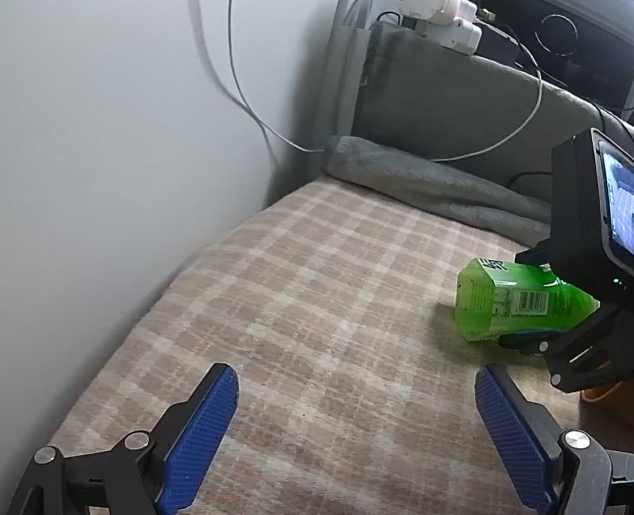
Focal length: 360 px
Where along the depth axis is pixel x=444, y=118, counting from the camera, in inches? 15.7 in
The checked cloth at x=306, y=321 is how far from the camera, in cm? 24.2 cm
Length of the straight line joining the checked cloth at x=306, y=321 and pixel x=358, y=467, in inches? 4.2 in
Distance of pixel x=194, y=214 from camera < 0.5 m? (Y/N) Y
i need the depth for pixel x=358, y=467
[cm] 16.2 cm
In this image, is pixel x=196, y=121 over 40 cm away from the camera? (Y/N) N
